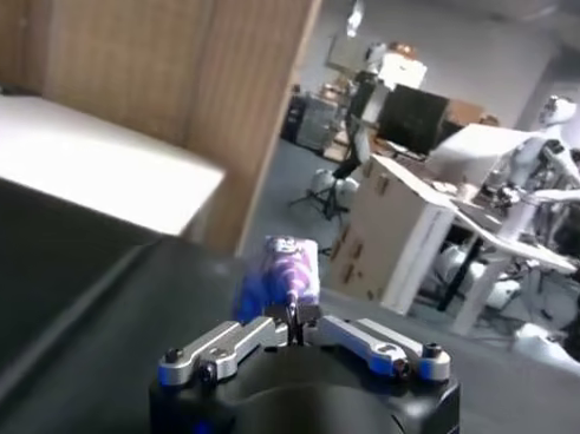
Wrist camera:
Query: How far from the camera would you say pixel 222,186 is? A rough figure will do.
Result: 1.2 meters
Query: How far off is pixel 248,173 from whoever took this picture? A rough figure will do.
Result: 1.2 meters
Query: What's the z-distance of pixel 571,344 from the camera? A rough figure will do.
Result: 2.1 meters
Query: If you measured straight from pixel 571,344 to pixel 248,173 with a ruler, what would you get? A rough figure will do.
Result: 2.1 meters
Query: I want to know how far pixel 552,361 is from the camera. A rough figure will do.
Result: 2.0 meters
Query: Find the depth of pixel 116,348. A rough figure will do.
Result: 0.4 meters
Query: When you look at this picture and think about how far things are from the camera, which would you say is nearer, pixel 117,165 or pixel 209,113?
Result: pixel 117,165
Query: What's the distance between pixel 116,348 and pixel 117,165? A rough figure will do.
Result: 0.6 meters
